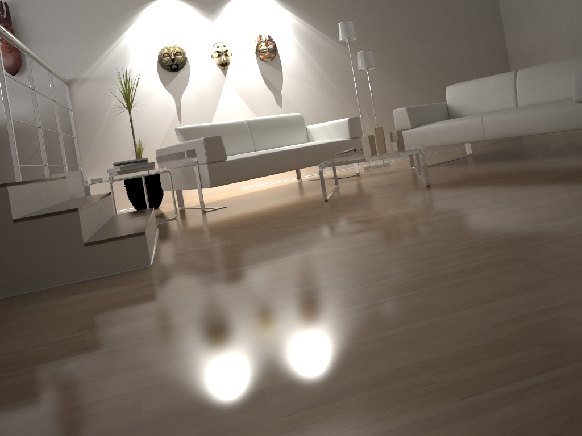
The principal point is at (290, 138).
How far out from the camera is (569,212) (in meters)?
1.84

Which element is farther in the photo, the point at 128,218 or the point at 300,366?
the point at 128,218

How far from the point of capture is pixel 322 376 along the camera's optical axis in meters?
0.89

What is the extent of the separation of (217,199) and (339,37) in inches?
89.2

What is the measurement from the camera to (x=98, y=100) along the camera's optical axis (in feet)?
17.8

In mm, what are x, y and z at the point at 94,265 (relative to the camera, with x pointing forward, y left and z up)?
(2084, 822, -534)

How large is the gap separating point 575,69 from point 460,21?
2723mm

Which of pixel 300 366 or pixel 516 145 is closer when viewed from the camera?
pixel 300 366

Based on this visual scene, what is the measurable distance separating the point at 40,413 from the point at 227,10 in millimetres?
5294

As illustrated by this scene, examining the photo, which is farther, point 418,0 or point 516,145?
point 418,0

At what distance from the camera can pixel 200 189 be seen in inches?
154

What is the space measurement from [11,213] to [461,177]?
106 inches

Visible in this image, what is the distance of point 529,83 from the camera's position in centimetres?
428

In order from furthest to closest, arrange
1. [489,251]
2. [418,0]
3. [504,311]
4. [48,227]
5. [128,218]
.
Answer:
[418,0]
[128,218]
[48,227]
[489,251]
[504,311]

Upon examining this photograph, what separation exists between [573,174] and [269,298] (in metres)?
2.09

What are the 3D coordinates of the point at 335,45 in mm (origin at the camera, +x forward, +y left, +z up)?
(6108, -541, 1147)

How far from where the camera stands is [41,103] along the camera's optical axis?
5292 millimetres

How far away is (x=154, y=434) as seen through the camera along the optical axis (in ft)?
2.59

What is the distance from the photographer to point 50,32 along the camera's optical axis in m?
5.35

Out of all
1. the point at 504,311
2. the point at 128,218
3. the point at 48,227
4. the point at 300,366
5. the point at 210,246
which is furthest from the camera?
the point at 128,218

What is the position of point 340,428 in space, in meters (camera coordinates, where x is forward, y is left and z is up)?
(0.72, -0.07, -0.42)

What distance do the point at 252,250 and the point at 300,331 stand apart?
1.01m

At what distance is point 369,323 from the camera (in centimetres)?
109
